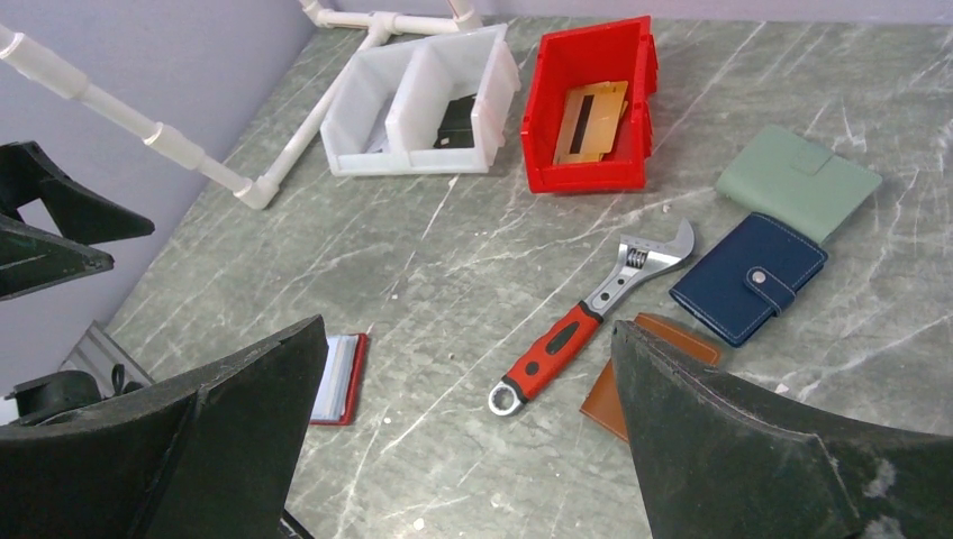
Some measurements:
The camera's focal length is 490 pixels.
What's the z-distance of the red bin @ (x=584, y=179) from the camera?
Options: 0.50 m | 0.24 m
0.50 m
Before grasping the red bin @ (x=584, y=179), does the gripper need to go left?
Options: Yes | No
No
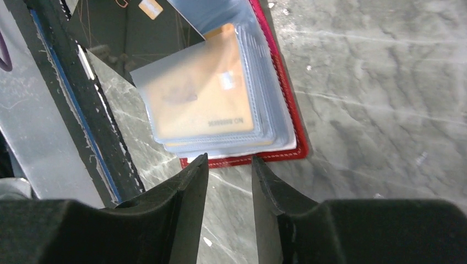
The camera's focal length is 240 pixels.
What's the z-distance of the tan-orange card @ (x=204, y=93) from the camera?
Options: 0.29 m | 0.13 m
0.13 m
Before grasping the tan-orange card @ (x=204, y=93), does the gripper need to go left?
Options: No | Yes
Yes
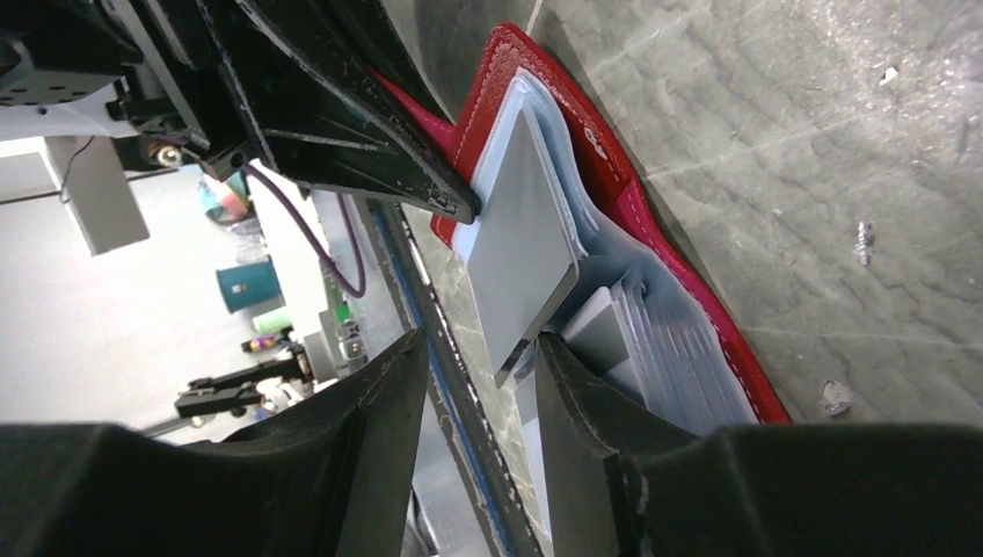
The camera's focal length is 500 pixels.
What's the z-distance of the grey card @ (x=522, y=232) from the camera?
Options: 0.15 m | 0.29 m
0.15 m
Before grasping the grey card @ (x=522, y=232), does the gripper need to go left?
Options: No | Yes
No
